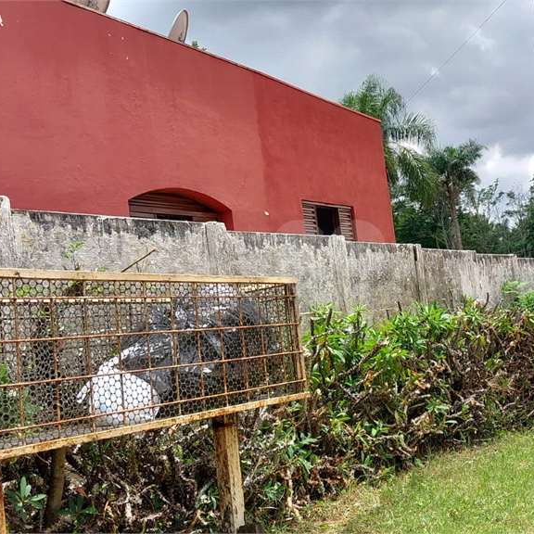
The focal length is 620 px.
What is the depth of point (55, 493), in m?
2.80
